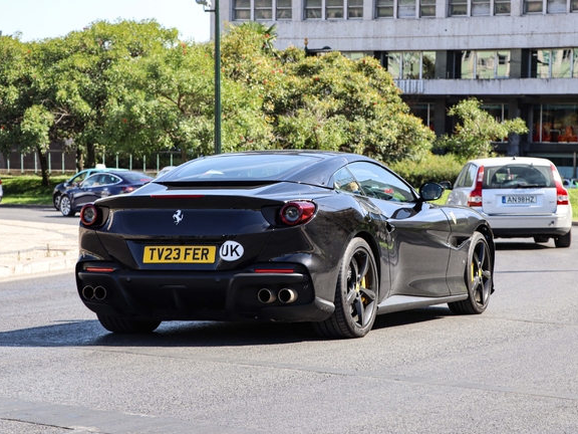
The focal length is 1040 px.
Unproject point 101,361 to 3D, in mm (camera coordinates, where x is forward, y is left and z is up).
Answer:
(6788, 1216, -935)

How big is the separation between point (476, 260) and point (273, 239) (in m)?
3.13

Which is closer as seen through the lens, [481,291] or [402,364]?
[402,364]

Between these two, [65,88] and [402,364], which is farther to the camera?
[65,88]

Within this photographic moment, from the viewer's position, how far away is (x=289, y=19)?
7156 cm

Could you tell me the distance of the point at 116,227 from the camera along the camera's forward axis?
24.1 ft

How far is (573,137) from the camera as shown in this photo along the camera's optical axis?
69214 mm

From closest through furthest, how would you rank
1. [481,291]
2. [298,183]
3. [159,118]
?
[298,183]
[481,291]
[159,118]

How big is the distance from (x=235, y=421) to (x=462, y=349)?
2.81 m

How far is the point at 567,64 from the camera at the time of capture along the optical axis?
6622cm

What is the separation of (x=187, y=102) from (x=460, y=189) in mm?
23895

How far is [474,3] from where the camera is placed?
67.7 metres

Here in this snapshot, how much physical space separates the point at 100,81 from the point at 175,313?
140ft

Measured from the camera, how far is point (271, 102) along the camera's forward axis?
45.9 m

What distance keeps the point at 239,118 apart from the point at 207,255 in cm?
3397

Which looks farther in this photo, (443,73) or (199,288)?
(443,73)

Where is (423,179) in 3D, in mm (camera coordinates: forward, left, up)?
(50394, -6514, 1816)

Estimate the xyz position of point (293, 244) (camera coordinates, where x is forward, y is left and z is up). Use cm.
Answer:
(708, -3, -19)

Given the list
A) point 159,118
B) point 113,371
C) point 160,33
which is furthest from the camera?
point 160,33

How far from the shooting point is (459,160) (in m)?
55.1

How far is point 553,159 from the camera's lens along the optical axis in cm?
7015

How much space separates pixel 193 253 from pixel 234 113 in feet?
112

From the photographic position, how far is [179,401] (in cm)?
549
